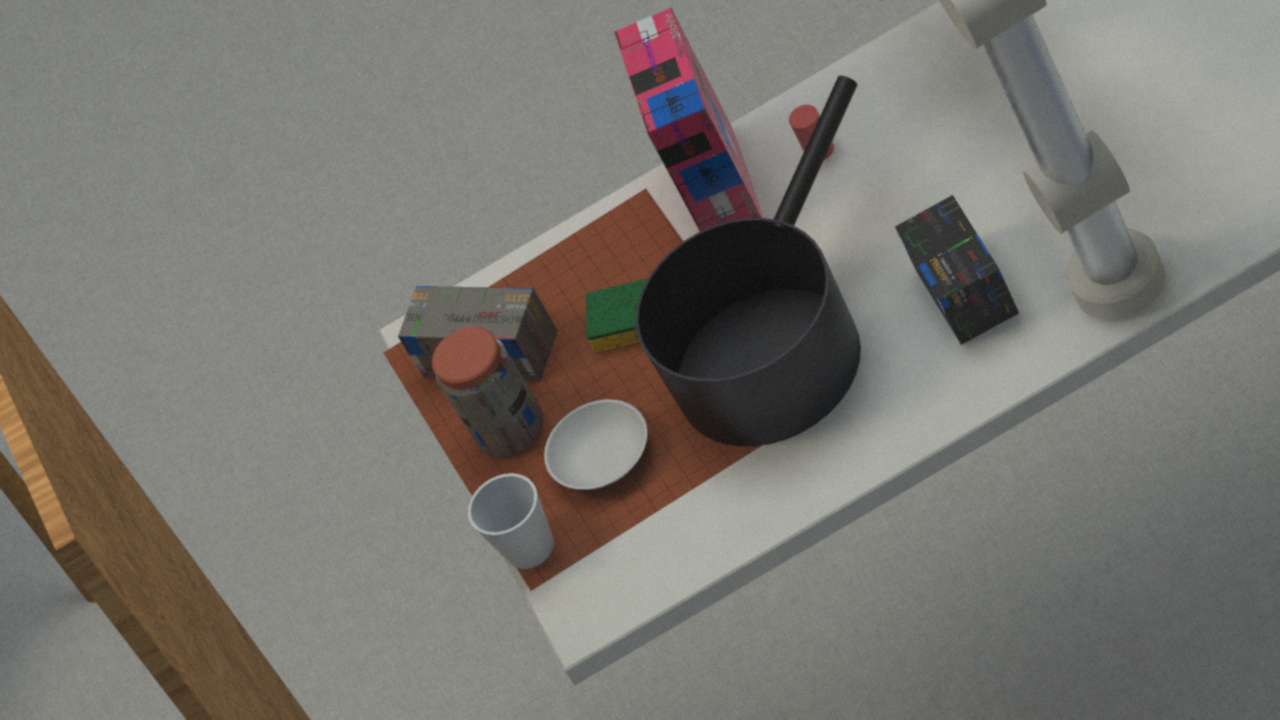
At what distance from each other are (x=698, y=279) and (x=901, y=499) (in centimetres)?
91.4

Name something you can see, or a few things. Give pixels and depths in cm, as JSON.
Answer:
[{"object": "bowl", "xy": [595, 444], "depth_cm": 457.4}]

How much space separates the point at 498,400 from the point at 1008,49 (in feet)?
2.214

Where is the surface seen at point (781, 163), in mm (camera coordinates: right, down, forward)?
(146, -203, 4722)

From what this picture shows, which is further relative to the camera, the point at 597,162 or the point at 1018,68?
the point at 597,162

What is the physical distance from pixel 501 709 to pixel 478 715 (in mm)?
29

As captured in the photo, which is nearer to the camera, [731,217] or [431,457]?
[731,217]

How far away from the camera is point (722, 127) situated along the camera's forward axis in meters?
4.639

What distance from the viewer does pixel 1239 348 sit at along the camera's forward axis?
17.676ft

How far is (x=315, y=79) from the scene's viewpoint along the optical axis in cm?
619.4

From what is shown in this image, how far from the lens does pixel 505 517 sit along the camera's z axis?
4524mm

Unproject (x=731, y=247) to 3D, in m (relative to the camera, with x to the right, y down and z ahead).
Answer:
(0.091, -0.112, 4.566)

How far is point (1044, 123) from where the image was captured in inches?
167.77

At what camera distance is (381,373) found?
583.0 centimetres

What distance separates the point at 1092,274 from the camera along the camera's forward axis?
4.429 meters

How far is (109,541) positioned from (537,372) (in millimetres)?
569

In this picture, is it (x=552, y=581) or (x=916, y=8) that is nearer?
(x=552, y=581)

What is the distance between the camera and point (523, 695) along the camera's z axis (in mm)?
5441
